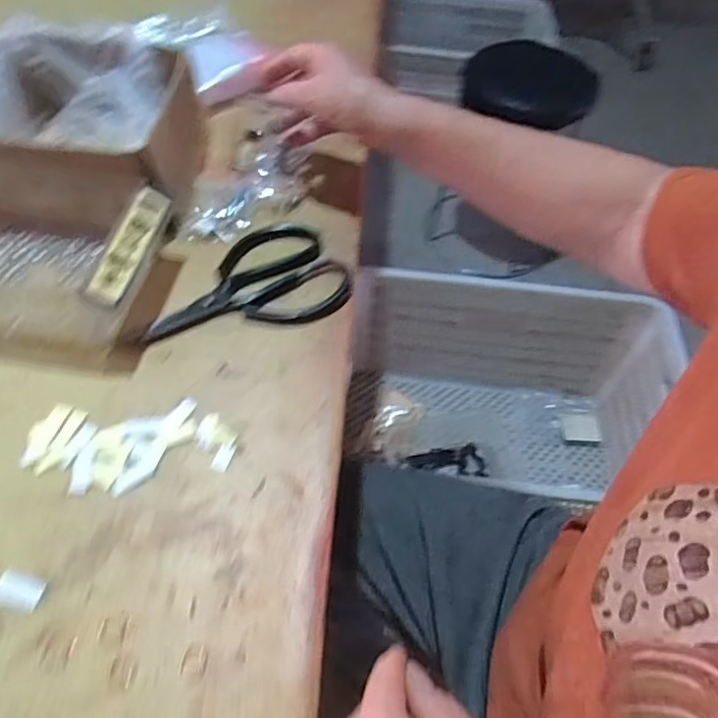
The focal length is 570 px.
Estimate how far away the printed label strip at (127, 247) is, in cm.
41.7
